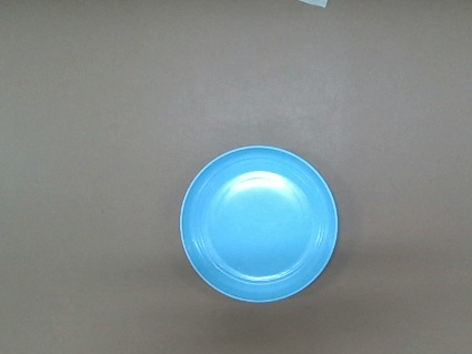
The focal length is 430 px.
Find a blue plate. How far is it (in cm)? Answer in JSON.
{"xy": [258, 223], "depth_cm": 55.9}
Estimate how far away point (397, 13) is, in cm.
54.1
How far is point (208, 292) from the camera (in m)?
0.573
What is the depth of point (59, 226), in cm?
56.9
